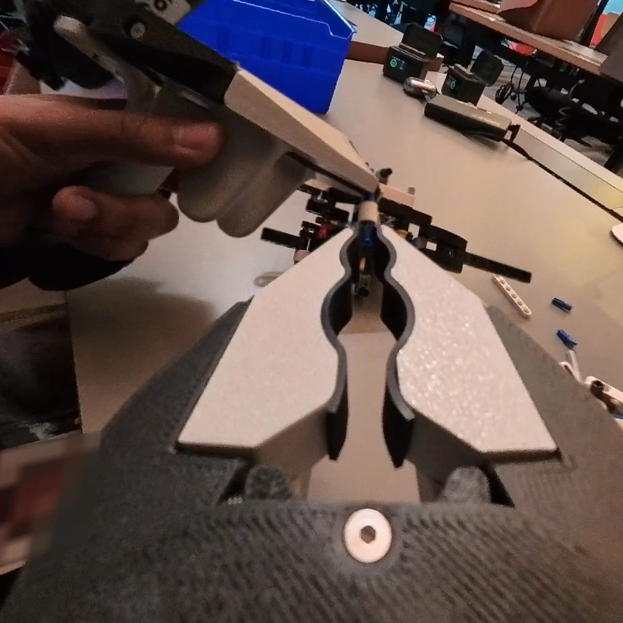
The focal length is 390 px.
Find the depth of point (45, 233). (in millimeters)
Around 202 millimeters.
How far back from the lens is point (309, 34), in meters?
The camera is 0.408 meters from point (309, 34).
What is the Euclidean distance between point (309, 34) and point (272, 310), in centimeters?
roughly 43.9 centimeters
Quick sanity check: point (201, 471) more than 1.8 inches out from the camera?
yes
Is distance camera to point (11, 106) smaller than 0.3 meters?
yes
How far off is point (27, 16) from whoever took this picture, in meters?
Roughly 0.186 meters from the viewpoint.
